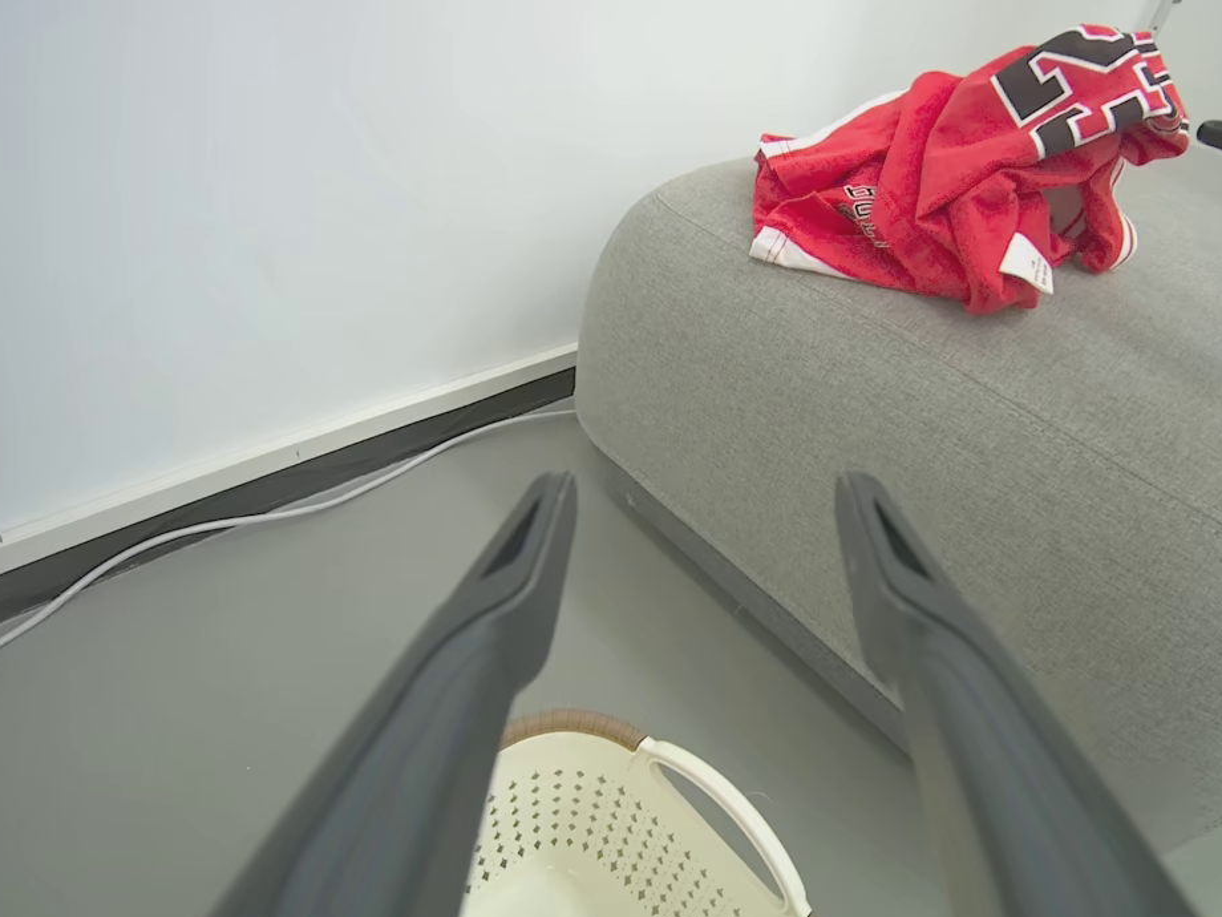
Vertical direction in the photo, the fabric @ <1164, 520> to the garment @ <945, 194>: up.
The photo shows the fabric @ <1164, 520>, relative to the basket @ <609, 875>, on the right.
If the robot picked up the garment @ <945, 194>, it would carry it to the fabric @ <1164, 520> by moving it to the right in the frame.
In this shot, the vertical image direction of the fabric @ <1164, 520> with respect to the basket @ <609, 875> is up.
